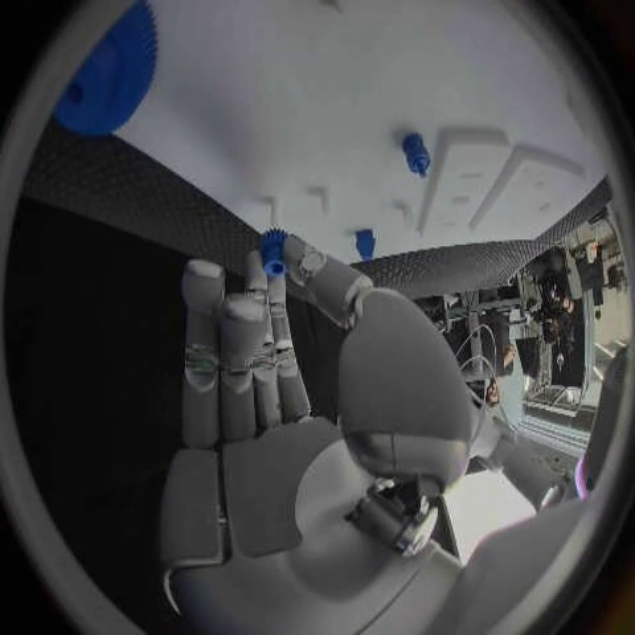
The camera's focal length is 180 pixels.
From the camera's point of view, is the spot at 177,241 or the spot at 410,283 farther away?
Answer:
The spot at 410,283
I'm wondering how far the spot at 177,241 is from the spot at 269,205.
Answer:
12.0 cm
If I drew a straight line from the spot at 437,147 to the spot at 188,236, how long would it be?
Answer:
22.9 cm
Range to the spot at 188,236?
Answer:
15.9 cm
